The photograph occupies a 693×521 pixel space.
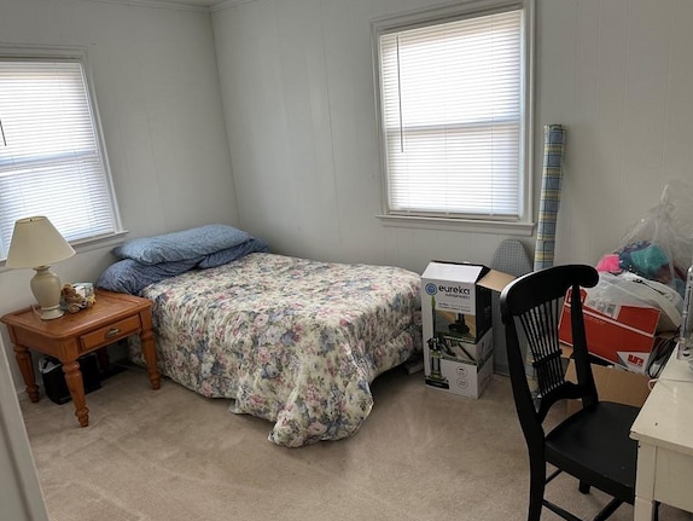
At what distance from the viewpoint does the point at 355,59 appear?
3373 mm

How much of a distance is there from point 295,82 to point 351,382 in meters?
2.18

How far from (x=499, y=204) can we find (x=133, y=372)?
2.59 metres

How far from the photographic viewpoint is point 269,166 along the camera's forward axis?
4.08 metres

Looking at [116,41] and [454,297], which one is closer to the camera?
[454,297]

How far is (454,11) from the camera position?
2.91 metres

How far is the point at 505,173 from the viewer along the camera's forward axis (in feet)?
9.95

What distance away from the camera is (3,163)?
122 inches

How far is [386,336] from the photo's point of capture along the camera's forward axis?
3.02 meters

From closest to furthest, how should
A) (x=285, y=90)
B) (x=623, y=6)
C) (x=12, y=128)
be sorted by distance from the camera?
(x=623, y=6) < (x=12, y=128) < (x=285, y=90)

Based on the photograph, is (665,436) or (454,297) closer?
(665,436)

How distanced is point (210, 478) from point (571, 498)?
1.55m

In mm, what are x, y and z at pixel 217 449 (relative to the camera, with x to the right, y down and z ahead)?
(-635, 930, 2643)

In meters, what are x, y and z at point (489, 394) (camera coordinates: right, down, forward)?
(0.80, 0.75, 2.98)

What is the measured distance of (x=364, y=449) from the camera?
8.38ft

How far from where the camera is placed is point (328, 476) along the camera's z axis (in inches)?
93.7

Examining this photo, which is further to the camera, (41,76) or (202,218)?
(202,218)

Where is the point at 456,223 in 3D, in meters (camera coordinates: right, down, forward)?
(0.67, -0.23, 3.25)

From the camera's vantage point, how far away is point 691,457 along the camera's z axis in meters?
1.24

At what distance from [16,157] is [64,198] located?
36 centimetres

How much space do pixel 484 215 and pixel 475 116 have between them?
1.88 ft

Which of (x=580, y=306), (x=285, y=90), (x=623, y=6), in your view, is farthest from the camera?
(x=285, y=90)

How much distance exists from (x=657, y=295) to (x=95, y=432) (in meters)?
2.81
